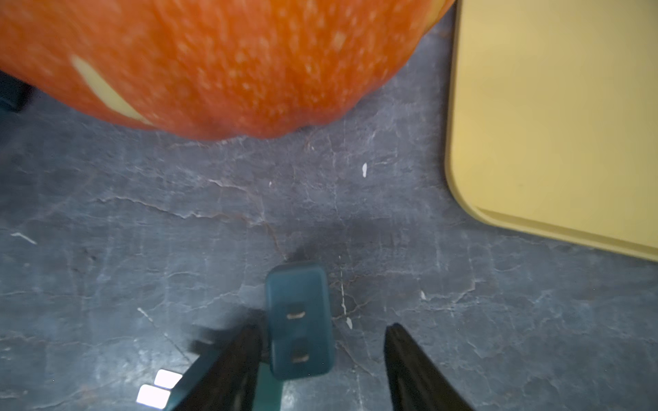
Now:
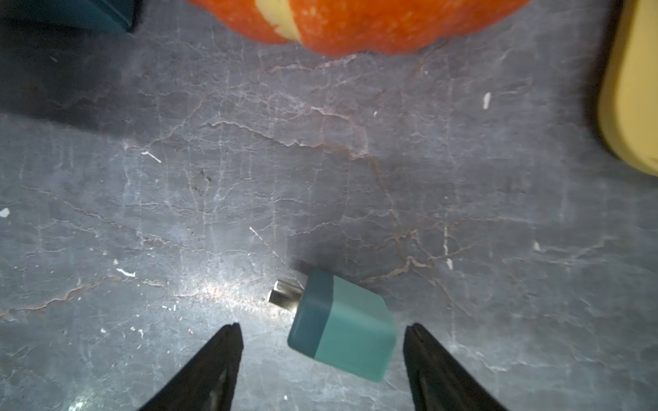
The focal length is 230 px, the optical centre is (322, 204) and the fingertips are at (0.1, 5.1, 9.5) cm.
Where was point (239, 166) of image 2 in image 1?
[130, 241]
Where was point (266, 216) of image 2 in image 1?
[157, 293]
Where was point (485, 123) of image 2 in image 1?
[366, 188]
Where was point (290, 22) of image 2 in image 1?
[135, 112]
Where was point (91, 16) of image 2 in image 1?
out of view
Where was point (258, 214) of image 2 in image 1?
[149, 292]
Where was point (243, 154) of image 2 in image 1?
[135, 229]
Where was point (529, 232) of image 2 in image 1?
[415, 283]
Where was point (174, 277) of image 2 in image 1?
[35, 383]
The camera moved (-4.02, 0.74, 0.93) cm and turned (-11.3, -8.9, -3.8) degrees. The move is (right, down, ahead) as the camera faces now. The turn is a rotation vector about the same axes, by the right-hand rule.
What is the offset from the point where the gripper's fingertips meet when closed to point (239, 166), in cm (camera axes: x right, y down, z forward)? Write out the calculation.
Match in image 1: (130, 241)
Lens distortion: small
Corrected for the turn = (130, 241) rotated by (11.3, 8.9, 3.8) degrees = (185, 184)
Shift in x = 185 - 239 = -54 px
Pixels from centre = 185 - 322 = -137 px
Depth = (focal length * move right - pixels from centre * move ahead) / shift = (230 * (-4.02) - (-137) * 0.93) / (-54) = (-924.6 - (-127.41)) / (-54) = -797.19 / (-54) = 14.8 cm
Right of the camera ~ -5.3 cm
Down from the camera ~ -2.3 cm
From the fingertips = (right, down, depth) - fingertips = (-5.3, -2.3, 14.8) - (0.1, 5.1, 9.5) = (-5.4, -7.4, 5.3) cm
Would closing now pinch that exact spot? no
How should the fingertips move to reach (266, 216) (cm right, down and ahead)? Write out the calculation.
Match in image 1: (157, 293)
Lens distortion: small
Corrected for the turn = (157, 293) rotated by (11.3, 8.9, 3.8) degrees = (209, 230)
Shift in x = 209 - 266 = -57 px
Pixels from centre = 209 - 322 = -113 px
Depth = (focal length * move right - pixels from centre * move ahead) / shift = (230 * (-4.02) - (-113) * 0.93) / (-57) = (-924.6 - (-105.09)) / (-57) = -819.51 / (-57) = 14.4 cm
Right of the camera = (x - centre x) * depth / focal length = (266 - 322) * 14.4 / 230 = -3.5 cm
Down from the camera = (y - centre y) * depth / focal length = (216 - 204) * 14.4 / 230 = 0.8 cm
From the fingertips = (right, down, depth) - fingertips = (-3.5, 0.8, 14.4) - (0.1, 5.1, 9.5) = (-3.6, -4.3, 4.9) cm
Would closing now pinch that exact spot? no
